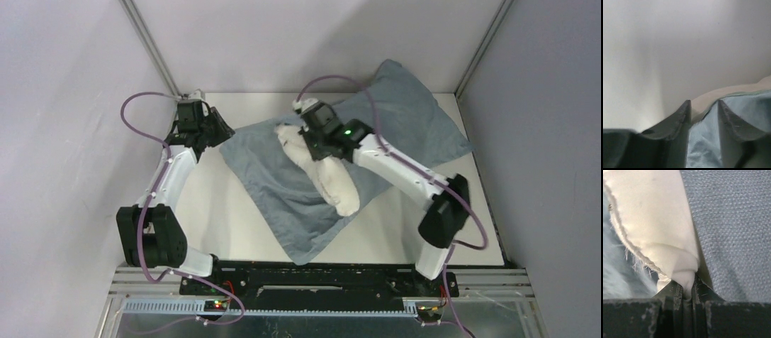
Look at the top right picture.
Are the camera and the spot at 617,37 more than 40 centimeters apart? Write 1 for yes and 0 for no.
0
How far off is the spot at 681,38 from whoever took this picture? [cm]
32.5 centimeters.
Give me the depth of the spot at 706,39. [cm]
34.3 centimeters.
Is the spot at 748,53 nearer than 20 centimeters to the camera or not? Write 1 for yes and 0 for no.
0
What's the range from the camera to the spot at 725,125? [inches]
3.2 inches.
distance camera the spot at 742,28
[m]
0.375 meters.
